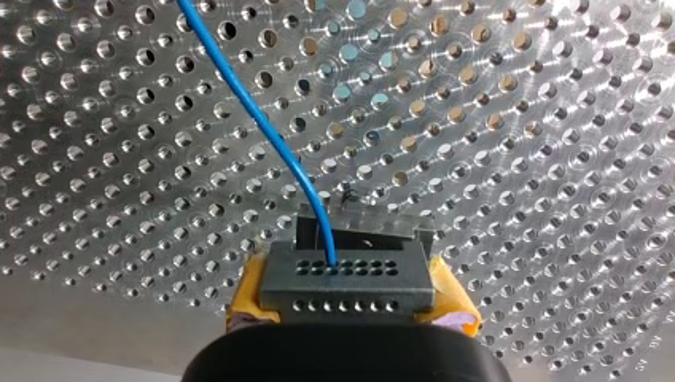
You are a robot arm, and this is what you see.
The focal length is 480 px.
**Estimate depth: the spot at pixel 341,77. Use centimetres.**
24.3 cm

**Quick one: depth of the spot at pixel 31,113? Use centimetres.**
26.0 cm

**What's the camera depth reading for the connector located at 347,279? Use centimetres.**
11.5 cm

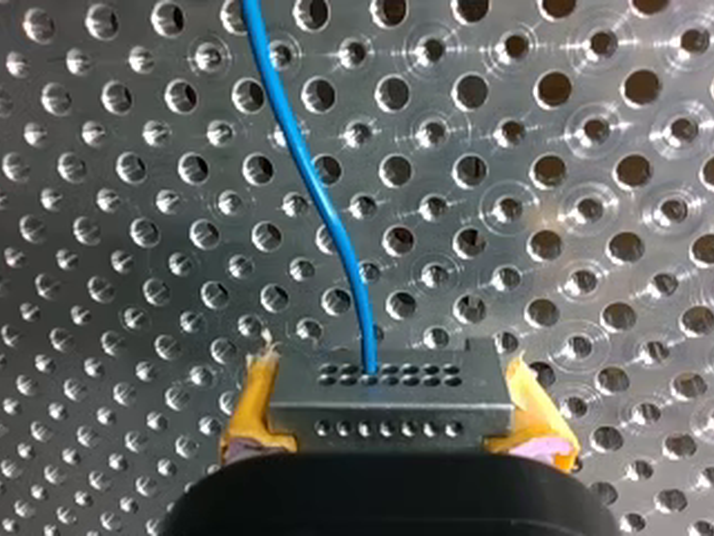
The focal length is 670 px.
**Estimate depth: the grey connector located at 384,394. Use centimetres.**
11.5 cm

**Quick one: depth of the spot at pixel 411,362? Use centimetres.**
12.4 cm

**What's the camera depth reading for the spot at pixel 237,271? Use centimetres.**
20.9 cm

